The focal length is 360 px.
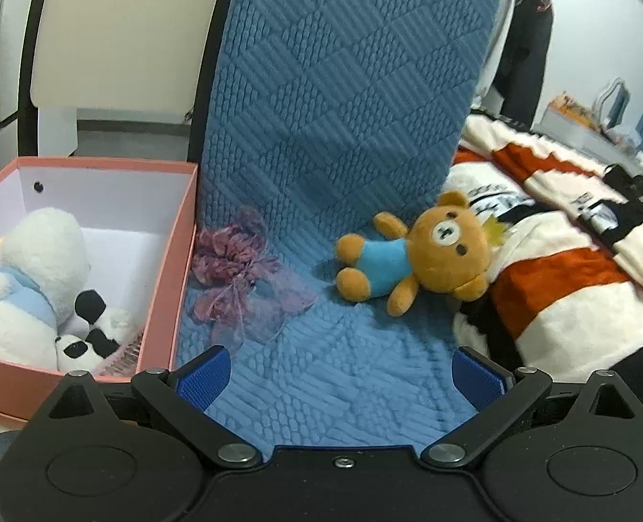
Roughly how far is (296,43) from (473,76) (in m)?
0.25

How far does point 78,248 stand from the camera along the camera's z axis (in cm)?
32.2

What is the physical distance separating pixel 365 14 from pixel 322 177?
23.8 cm

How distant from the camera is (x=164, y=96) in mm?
421

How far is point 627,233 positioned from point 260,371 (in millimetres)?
630

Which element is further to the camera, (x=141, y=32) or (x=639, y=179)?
(x=639, y=179)

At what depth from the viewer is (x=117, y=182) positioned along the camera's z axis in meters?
0.44

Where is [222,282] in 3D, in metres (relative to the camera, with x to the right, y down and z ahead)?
(-0.124, 0.026, 0.439)

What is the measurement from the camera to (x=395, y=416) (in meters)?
0.35

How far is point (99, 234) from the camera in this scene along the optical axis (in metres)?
0.47

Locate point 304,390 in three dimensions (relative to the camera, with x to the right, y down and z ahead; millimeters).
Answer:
(-19, 136, 360)

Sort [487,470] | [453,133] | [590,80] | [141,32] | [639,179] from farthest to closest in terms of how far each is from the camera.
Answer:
1. [590,80]
2. [639,179]
3. [453,133]
4. [141,32]
5. [487,470]

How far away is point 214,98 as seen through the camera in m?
0.40

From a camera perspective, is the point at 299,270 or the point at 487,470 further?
the point at 299,270

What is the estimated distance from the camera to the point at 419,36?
400mm

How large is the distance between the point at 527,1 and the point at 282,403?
1.94 meters

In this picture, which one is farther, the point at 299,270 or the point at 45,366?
the point at 299,270

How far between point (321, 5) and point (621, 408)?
1.567 ft

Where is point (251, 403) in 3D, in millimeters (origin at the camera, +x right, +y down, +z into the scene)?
(-71, 141, 332)

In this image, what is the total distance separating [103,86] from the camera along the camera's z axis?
39.8 centimetres

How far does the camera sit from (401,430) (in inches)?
13.36

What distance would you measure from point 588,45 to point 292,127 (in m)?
2.62

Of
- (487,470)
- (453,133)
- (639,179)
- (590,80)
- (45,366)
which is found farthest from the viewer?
(590,80)
